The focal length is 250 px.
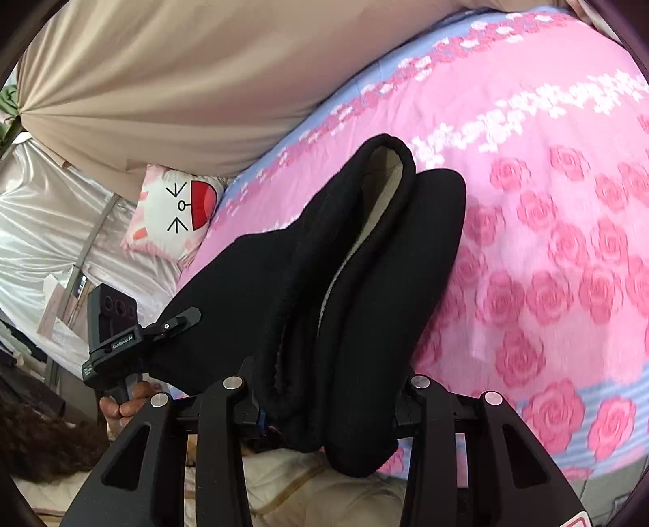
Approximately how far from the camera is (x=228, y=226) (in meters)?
0.659

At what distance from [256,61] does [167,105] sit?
278 millimetres

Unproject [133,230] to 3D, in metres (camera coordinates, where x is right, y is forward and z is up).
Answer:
(-0.747, 0.761, 0.165)

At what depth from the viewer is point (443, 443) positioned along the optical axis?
5.0cm

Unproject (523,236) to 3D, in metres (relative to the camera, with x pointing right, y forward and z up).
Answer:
(0.130, 0.126, 0.024)

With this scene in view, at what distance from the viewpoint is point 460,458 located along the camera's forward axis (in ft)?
0.311

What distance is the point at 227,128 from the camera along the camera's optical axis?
0.596m

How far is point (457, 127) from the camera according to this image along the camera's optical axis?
20.4cm

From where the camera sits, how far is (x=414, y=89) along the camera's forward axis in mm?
294

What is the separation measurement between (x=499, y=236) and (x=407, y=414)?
0.446 ft

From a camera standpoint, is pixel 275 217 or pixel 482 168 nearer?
pixel 482 168

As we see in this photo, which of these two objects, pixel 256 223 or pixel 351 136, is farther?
pixel 256 223

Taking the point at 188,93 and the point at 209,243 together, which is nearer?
the point at 188,93

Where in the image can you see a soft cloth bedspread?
(548,170)

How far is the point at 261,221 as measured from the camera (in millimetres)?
469

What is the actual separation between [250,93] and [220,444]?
639 millimetres

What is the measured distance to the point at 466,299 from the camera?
0.143 meters

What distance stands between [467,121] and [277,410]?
11.45 inches
